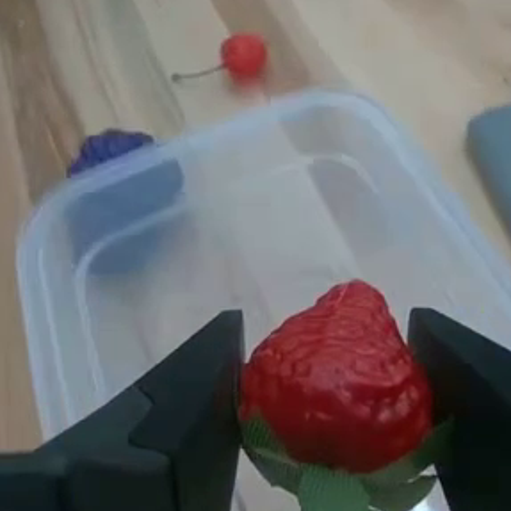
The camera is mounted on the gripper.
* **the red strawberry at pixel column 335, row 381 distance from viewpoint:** 8.3cm
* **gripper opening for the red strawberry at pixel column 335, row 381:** 2.5cm
